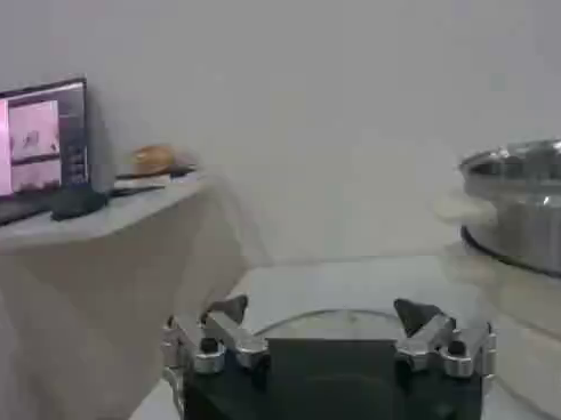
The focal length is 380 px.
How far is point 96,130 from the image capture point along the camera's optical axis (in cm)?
84.8

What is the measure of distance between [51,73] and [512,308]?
3.127 ft

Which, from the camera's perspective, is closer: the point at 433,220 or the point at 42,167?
the point at 433,220

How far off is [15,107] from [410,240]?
0.889m

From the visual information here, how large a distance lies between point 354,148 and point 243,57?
0.277m

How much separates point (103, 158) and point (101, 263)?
247 mm

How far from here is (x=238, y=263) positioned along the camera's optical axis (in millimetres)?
830

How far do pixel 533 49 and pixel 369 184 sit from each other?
0.354 meters

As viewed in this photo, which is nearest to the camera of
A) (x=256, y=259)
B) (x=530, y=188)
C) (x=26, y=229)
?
(x=530, y=188)

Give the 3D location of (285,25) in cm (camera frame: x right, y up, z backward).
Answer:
(1.0, 34.2, -70.3)

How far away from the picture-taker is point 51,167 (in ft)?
2.706

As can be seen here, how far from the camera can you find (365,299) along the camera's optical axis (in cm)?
59.2

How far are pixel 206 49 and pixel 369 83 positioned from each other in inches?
12.82

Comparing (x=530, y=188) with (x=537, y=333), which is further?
(x=537, y=333)

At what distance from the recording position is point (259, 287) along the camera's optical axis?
2.331 feet

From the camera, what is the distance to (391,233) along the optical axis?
2.421ft

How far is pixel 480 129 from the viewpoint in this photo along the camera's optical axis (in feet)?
2.153

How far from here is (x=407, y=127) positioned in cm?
68.7

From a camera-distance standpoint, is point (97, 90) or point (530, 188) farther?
point (97, 90)

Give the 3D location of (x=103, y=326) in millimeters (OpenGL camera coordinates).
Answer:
(-432, -288, -950)

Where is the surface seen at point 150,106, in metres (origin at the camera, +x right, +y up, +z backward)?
(-0.269, 0.215, -0.806)

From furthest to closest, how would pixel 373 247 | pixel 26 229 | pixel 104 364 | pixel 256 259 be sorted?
pixel 104 364 → pixel 256 259 → pixel 373 247 → pixel 26 229

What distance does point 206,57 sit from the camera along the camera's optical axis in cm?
75.5
